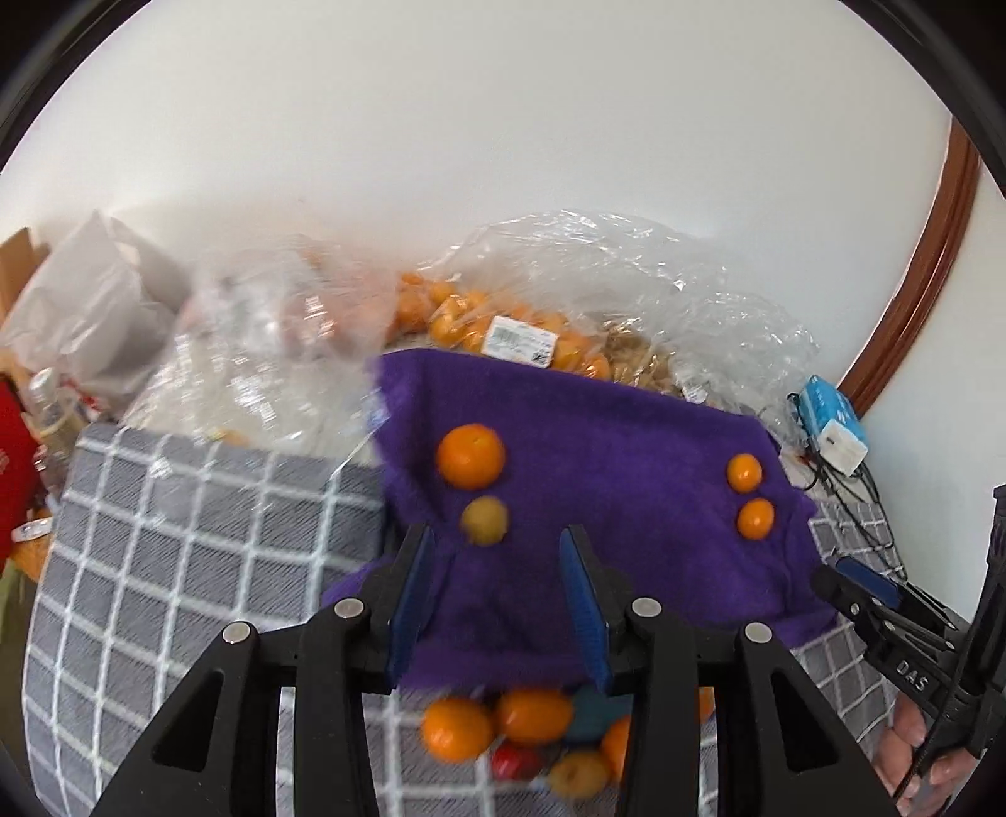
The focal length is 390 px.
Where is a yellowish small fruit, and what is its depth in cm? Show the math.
Location: (485, 521)
Endpoints: (460, 520), (509, 520)
Apparent span = 509 - 460 = 49 px
True span ≈ 2.7 cm
Depth = focal length · true span / apparent span = 390 · 2.7 / 49 = 21.5 cm
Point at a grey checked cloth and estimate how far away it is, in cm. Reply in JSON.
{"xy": [189, 566], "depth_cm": 15.4}
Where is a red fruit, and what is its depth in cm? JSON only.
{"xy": [515, 763], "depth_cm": 12.5}
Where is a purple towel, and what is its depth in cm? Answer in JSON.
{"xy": [604, 452], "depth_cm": 28.5}
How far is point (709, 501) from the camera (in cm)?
27.5
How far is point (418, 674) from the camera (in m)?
0.132
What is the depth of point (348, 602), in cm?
7.5
